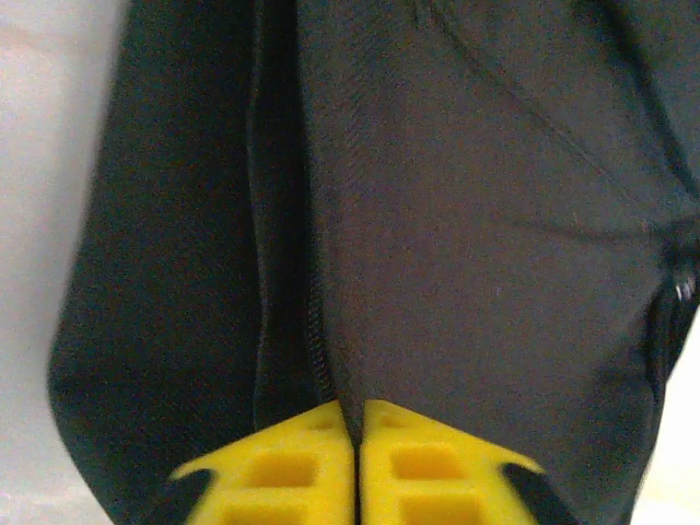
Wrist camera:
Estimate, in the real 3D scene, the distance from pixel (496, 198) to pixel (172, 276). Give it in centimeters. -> 13.3
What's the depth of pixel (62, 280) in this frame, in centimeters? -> 9.8
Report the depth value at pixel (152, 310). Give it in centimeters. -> 10.8
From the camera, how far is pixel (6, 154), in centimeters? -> 8.7
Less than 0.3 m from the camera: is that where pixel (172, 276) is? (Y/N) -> Y
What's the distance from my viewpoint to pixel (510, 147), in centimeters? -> 18.5
